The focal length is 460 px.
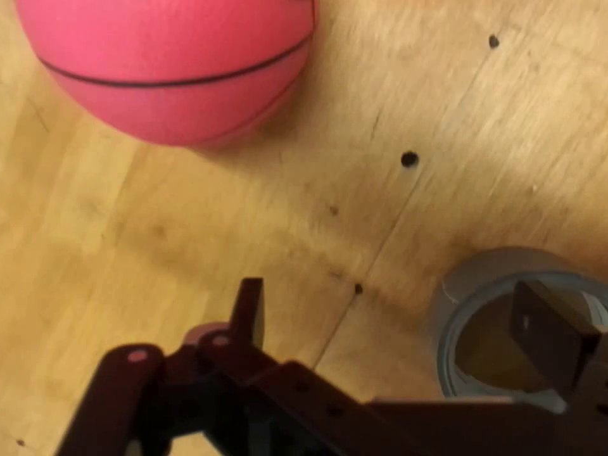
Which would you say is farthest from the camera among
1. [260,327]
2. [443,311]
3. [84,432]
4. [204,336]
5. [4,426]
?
[4,426]

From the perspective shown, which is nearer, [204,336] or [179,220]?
[204,336]

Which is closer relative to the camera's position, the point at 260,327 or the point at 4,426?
the point at 260,327

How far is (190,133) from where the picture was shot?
0.187 metres

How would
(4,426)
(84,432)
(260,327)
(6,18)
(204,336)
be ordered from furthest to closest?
(4,426), (6,18), (260,327), (204,336), (84,432)

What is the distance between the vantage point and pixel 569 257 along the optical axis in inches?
9.52

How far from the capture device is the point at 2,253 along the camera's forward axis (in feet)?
0.973

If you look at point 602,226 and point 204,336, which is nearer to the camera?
point 204,336

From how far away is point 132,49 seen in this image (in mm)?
157

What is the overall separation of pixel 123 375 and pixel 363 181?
6.99 inches

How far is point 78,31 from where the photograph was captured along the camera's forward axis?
0.509ft

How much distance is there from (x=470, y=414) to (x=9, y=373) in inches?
12.73

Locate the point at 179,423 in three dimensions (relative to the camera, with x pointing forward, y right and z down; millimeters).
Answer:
(113, -30, 48)

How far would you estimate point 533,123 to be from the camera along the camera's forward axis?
0.234 m

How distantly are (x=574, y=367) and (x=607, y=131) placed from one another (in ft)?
0.507

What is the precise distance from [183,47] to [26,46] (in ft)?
0.562

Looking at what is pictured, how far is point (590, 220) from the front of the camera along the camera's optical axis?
0.780ft

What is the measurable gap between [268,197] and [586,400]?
196mm

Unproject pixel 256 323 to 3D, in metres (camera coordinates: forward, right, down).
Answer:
(0.130, -0.013, 0.027)

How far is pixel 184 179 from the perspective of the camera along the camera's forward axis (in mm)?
269

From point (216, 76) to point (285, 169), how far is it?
94mm

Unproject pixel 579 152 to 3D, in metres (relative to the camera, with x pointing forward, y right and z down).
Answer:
(0.233, 0.138, -0.038)

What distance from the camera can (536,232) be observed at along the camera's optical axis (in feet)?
0.795
